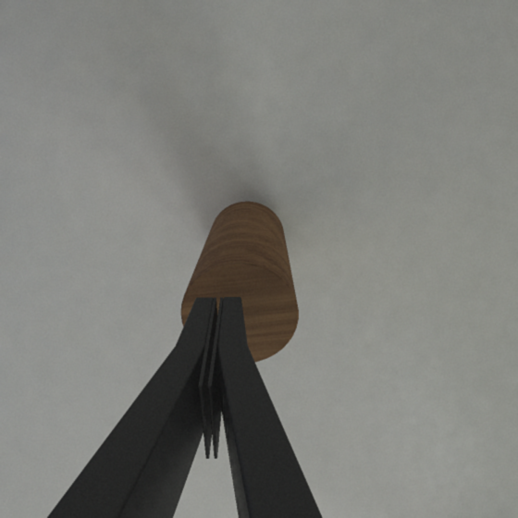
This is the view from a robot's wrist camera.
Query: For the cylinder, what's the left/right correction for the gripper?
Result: 1 cm to the right.
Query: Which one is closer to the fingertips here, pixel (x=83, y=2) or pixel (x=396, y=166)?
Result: Pixel (x=396, y=166).
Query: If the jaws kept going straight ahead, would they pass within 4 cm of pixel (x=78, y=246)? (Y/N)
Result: N.
